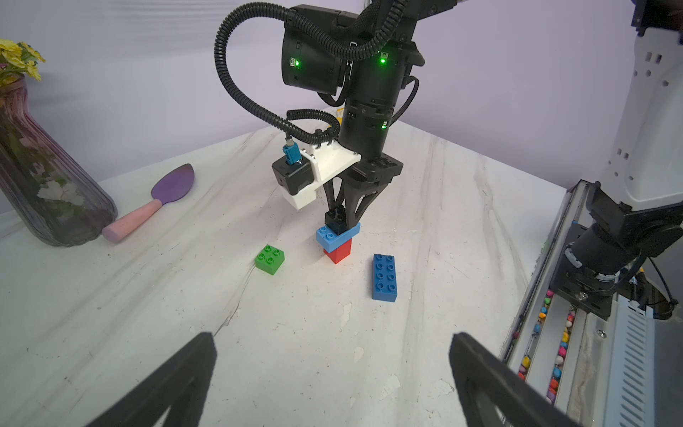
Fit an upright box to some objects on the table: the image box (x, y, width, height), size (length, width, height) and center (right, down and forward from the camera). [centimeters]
1. green toy brick: [255, 245, 30, 30]; [3.6, 3.1, 2.0]; [-11.1, 6.9, 37.1] cm

